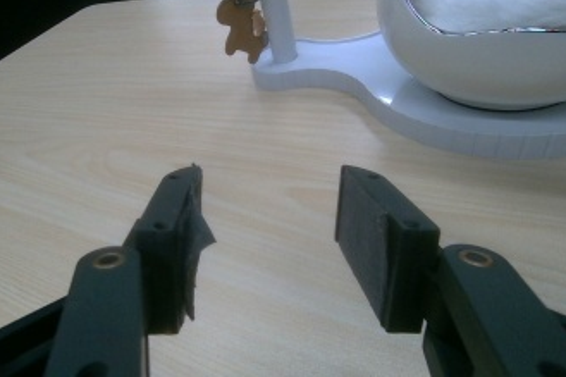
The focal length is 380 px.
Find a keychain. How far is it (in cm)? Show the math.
Location: (238, 14)
Opposite edges: (217, 14), (260, 13)
Apparent size = √((260 - 217)² + (14 - 13)²) = 43 px
Real size ≈ 3.2 cm
Distance = focal length × real size / apparent size = 380 × 3.2 / 43 = 28.3 cm
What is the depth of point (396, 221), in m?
0.073
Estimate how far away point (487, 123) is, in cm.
18.9
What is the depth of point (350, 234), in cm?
9.7
